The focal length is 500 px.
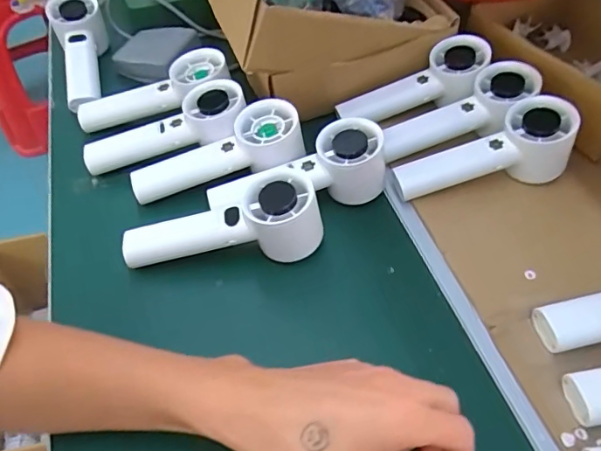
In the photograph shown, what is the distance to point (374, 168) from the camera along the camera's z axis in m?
0.421

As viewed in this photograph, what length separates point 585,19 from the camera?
597 mm

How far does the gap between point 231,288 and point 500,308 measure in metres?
0.221

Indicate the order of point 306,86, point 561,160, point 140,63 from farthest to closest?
point 140,63 → point 306,86 → point 561,160

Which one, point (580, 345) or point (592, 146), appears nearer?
point (580, 345)

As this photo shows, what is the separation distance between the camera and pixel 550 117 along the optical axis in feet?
1.386

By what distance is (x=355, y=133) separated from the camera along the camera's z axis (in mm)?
424

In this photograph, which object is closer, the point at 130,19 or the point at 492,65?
the point at 492,65

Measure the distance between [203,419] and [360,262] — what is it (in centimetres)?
22.1

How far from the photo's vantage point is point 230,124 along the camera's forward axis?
1.480 feet

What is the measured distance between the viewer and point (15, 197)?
5.647 feet

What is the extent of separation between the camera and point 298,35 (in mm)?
431

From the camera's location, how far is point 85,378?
274 mm

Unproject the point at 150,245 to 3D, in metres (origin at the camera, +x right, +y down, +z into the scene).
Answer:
(-0.118, 0.016, 0.393)

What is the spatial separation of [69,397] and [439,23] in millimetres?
450

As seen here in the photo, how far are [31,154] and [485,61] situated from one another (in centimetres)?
150.4

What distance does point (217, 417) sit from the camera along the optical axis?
0.259 m

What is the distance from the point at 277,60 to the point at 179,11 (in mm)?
242

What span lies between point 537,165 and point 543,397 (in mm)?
196

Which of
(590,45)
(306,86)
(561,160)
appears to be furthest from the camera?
(590,45)

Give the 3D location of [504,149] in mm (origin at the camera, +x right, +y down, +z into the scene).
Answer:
(176, -65, 428)

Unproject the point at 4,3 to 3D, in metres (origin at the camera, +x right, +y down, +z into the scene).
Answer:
(-0.721, -0.542, 1.212)

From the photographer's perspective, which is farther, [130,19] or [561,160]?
[130,19]
